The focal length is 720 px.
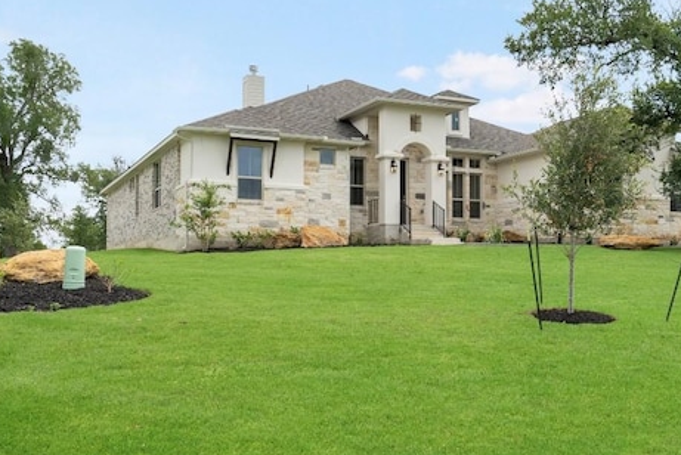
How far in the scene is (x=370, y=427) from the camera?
19.0 ft

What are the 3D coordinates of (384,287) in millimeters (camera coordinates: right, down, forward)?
(799, 1069, 12831)

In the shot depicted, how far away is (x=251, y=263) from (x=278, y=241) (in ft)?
19.6

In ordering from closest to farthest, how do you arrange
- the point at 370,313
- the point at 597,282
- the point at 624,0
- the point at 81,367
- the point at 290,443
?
the point at 290,443 → the point at 81,367 → the point at 370,313 → the point at 597,282 → the point at 624,0

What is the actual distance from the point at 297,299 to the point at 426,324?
110 inches

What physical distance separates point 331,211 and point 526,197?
48.4 feet

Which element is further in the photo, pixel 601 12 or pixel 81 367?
pixel 601 12

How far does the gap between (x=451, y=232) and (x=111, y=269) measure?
14363mm

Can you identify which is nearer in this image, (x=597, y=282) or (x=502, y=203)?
(x=597, y=282)

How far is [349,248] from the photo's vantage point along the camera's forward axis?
21.6 meters

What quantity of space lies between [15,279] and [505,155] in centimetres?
1973

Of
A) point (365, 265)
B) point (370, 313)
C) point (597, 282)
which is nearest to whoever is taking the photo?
point (370, 313)

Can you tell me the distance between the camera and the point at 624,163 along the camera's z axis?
9.96m

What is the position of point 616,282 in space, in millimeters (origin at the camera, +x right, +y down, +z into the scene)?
(5562, 1120, 14113)

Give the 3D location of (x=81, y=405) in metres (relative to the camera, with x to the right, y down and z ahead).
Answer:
(-2.18, 1.51, 6.29)

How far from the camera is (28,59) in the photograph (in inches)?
1613

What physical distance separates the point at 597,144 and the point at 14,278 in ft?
32.4

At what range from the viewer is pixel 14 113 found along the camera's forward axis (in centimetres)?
4027

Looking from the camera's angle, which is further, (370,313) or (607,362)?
(370,313)

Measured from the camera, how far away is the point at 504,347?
8.19 m

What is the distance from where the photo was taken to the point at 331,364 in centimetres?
747

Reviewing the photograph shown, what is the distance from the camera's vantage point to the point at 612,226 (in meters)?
10.5

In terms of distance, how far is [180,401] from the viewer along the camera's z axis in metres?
6.37
